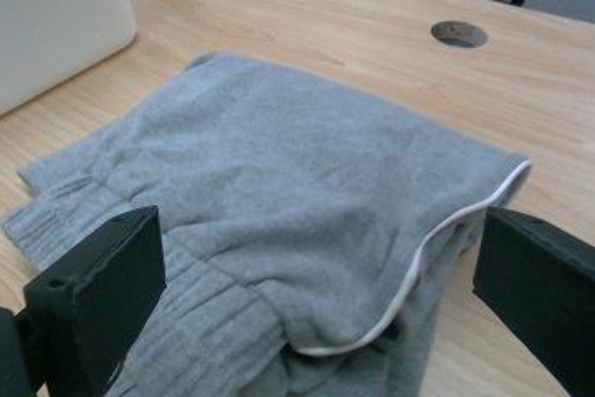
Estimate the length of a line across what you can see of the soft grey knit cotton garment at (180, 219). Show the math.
True size ≈ 23.3 cm
Endpoints: (34, 160), (434, 323)
Size in pixels = √((434 − 34)² + (323 − 160)²) = 432 px
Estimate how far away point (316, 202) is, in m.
0.143
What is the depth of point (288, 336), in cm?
11.6
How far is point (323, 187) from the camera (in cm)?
15.5
